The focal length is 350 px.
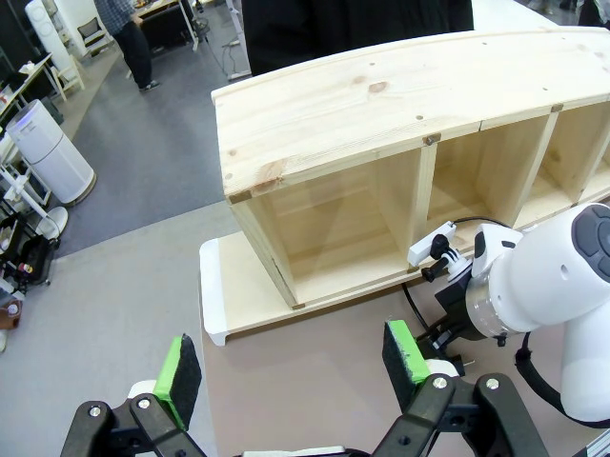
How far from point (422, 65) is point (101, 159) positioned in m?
2.930

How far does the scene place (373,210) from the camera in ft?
1.978

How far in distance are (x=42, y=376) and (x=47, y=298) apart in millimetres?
557

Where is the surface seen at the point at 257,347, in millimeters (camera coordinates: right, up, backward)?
(-81, -196, -571)

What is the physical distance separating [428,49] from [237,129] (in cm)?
27.5

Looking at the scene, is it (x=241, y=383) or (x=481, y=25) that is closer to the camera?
(x=241, y=383)

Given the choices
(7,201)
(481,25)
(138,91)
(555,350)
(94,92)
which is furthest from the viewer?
(94,92)

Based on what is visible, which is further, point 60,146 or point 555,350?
point 60,146

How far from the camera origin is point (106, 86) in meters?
3.607

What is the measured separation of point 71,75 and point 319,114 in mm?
5212

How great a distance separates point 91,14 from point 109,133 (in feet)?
10.812

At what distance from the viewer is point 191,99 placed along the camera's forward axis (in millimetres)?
2799

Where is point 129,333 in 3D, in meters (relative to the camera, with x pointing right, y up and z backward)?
(-0.906, -0.517, -1.575)

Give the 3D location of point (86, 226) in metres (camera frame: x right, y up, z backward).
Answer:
(-1.555, 0.053, -2.121)

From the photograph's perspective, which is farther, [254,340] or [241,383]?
[254,340]

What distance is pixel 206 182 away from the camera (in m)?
2.098

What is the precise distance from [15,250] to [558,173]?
275.8cm

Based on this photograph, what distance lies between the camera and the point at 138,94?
10.356ft

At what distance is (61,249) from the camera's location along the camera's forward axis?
6.721 feet

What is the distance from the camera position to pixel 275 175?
0.312m

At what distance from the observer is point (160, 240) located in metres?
1.897

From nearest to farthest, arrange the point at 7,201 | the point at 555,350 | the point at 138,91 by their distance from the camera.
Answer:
the point at 555,350 → the point at 7,201 → the point at 138,91

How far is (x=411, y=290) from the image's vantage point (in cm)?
57.5
